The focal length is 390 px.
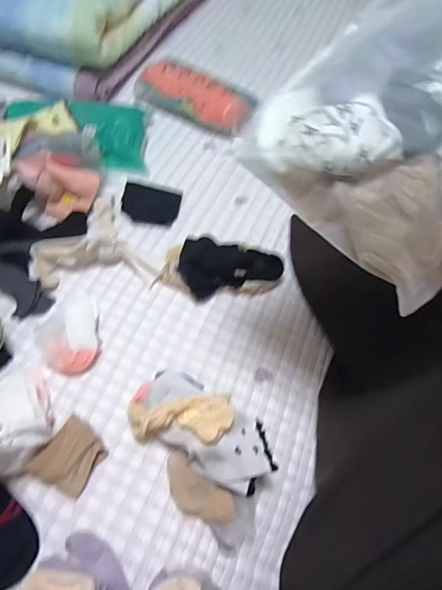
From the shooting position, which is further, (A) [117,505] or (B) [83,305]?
(B) [83,305]

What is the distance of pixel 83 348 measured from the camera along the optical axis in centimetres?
52.1

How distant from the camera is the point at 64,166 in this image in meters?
0.64

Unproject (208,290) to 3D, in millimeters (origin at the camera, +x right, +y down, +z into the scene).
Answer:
(-19, -6, 598)

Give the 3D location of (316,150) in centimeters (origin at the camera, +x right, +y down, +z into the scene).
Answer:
(7.6, -11.5, 31.2)

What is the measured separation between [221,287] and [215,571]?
1.191 ft

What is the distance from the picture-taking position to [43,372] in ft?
1.72

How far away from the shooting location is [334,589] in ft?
1.28

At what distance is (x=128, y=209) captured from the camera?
68.5 centimetres

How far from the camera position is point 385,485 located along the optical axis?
41.2 centimetres

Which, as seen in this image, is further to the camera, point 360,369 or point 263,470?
point 360,369

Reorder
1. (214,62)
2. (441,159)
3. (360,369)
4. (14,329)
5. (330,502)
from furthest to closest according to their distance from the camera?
1. (214,62)
2. (14,329)
3. (360,369)
4. (330,502)
5. (441,159)

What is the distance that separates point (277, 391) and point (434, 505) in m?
0.22

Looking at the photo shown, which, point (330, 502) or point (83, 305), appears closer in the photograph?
point (330, 502)

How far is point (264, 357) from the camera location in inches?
22.09

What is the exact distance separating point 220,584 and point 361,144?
1.570 feet

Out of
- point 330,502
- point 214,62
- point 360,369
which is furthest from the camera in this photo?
point 214,62

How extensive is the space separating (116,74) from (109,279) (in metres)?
0.50

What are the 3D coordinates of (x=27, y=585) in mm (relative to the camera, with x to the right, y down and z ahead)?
(-197, 295, 397)

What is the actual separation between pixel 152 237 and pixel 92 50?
39.6 cm

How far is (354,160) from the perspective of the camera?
1.003 feet

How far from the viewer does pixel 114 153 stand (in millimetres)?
733

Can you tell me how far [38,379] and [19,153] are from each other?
367 millimetres
